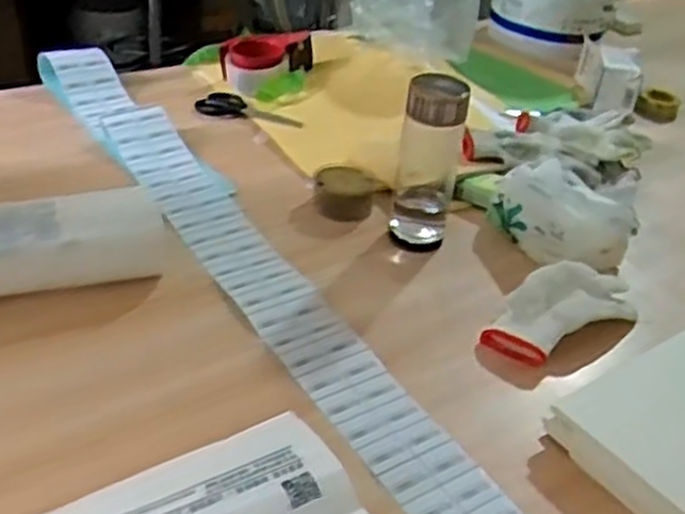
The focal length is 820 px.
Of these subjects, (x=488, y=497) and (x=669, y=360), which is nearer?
(x=488, y=497)

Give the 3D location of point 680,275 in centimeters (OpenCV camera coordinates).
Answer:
(36.6, 2.0, 88.1)

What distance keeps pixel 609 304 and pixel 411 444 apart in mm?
282

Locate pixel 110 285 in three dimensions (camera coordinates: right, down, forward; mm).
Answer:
(-225, 27, 807)

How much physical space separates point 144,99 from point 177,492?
27.90 inches

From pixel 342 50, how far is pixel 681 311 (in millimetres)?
676

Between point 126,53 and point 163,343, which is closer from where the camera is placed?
point 163,343

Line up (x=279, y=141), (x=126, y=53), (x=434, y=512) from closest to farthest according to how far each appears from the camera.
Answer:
(x=434, y=512) → (x=279, y=141) → (x=126, y=53)

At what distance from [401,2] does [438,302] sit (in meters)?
0.562

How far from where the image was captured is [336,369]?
747 mm

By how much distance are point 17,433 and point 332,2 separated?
105.1cm

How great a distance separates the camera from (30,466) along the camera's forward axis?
2.155 feet

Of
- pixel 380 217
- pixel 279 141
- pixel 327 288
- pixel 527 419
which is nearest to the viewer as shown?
pixel 527 419

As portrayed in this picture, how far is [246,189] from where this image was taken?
1012 millimetres

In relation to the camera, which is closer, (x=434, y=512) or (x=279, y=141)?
(x=434, y=512)

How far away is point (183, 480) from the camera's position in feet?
1.942

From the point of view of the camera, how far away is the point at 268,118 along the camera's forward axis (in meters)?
1.127

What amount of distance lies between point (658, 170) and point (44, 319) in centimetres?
85.6

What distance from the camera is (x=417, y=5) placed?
46.70 inches

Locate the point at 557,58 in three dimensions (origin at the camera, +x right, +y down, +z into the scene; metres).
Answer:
(0.358, -0.331, 1.360)

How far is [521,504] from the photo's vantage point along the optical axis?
656 mm

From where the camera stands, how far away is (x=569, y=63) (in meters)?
1.346

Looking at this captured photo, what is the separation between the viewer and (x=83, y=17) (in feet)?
8.480
